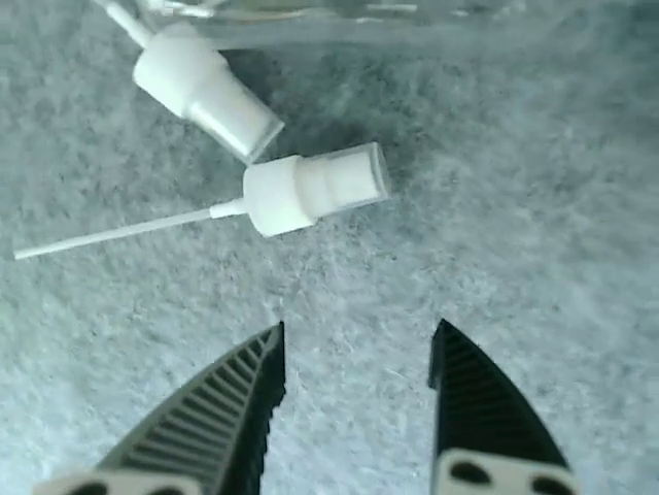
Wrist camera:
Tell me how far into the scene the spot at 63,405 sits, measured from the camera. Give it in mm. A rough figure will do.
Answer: 241mm
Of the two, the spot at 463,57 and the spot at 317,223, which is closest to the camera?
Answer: the spot at 463,57
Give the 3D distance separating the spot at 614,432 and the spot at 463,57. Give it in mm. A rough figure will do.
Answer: 148mm
